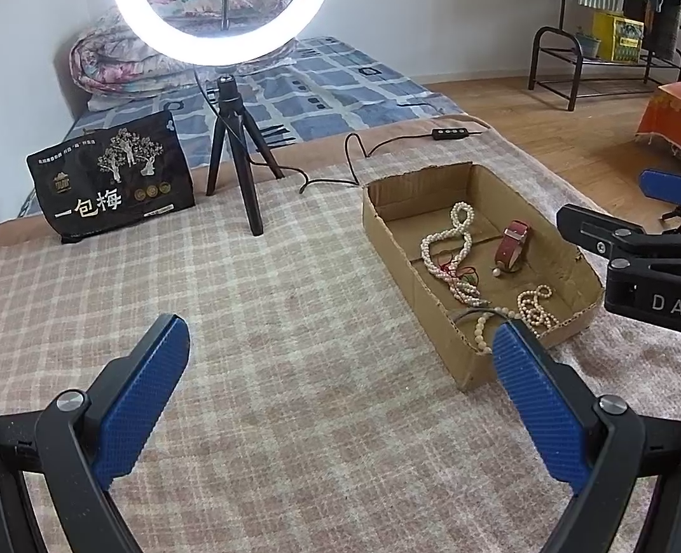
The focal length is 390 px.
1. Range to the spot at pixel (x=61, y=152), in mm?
419 millimeters
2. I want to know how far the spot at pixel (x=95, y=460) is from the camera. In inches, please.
2.3 inches
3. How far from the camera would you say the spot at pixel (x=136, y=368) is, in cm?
8.1 centimeters
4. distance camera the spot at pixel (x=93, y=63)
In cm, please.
83.6 centimeters
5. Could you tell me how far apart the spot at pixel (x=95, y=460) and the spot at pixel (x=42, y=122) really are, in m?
1.042 meters
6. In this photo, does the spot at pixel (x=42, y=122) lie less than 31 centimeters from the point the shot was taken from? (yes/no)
no
